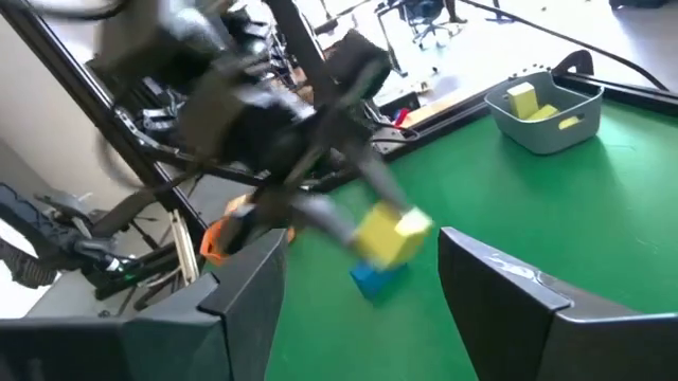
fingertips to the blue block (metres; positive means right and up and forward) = (+0.031, -0.179, +0.229)
